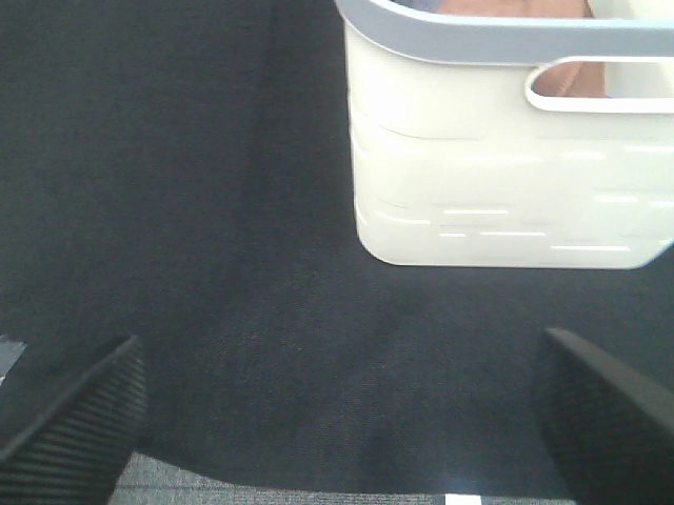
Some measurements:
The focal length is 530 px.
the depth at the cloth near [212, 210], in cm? 33.0 cm.
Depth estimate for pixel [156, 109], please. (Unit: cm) 37.8 cm.
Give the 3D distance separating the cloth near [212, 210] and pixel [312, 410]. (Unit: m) 0.139 m.
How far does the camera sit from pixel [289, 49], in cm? 41.9 cm.
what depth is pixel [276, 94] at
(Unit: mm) 391 mm.
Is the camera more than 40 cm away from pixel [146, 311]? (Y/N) N.
